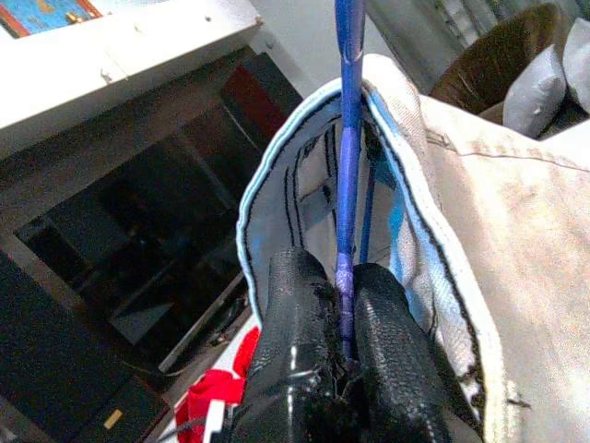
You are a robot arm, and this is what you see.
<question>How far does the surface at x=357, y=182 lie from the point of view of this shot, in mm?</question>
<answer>84mm</answer>
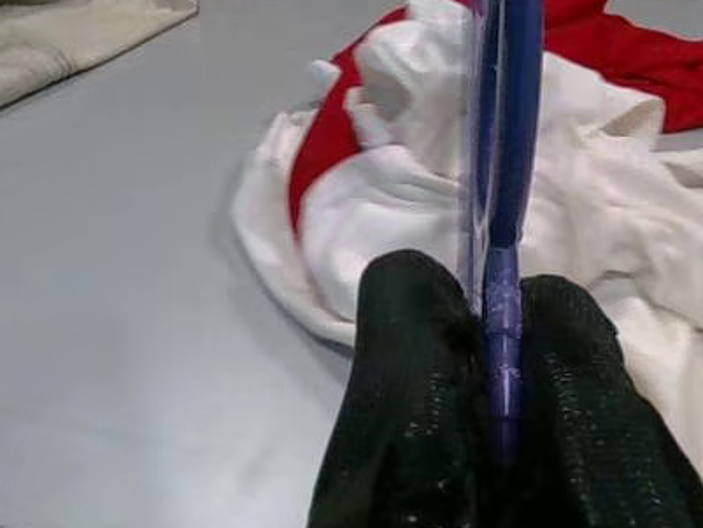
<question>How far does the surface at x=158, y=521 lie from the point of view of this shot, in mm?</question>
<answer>233mm</answer>
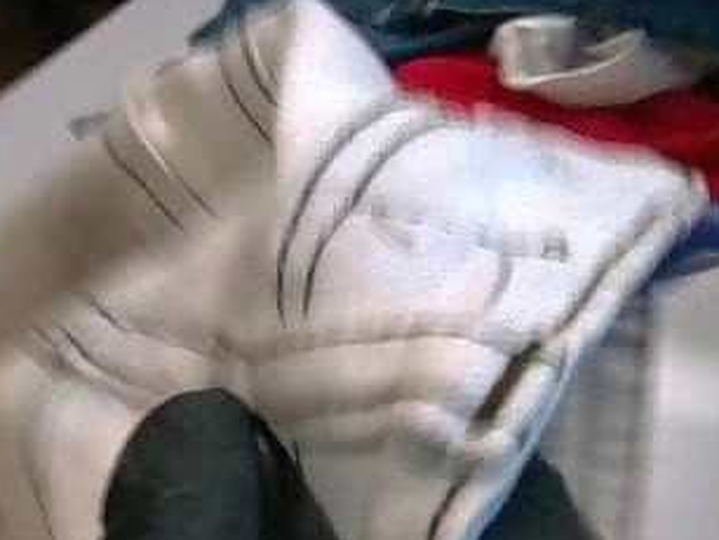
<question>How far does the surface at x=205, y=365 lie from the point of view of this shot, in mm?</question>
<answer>117mm</answer>
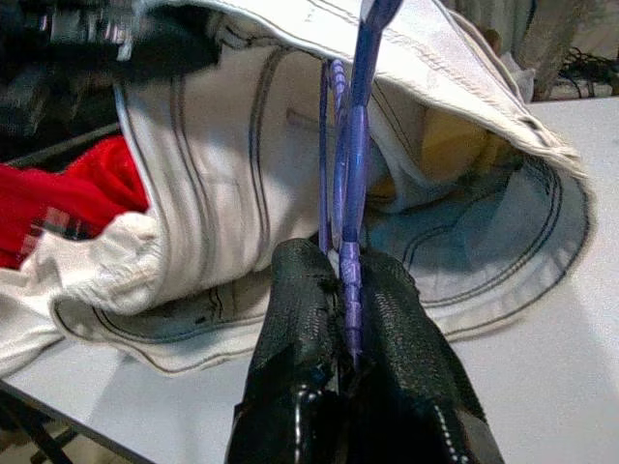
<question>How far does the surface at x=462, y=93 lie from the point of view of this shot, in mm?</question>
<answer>157mm</answer>
